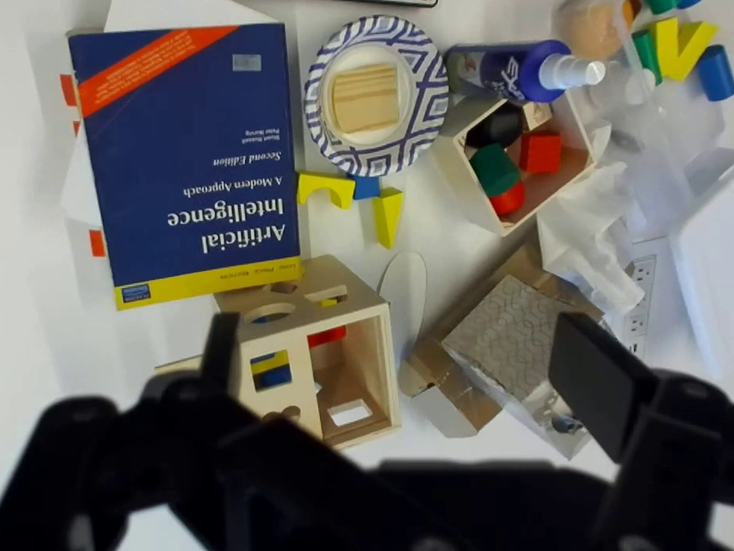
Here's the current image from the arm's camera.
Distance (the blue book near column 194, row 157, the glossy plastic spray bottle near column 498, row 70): 0.28 m
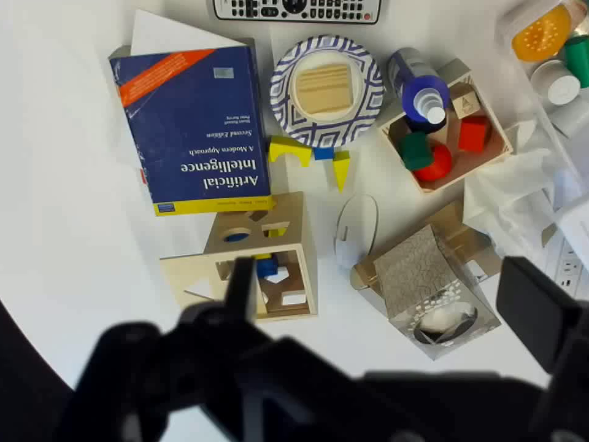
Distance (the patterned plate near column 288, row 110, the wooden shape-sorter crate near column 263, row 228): 0.17 m
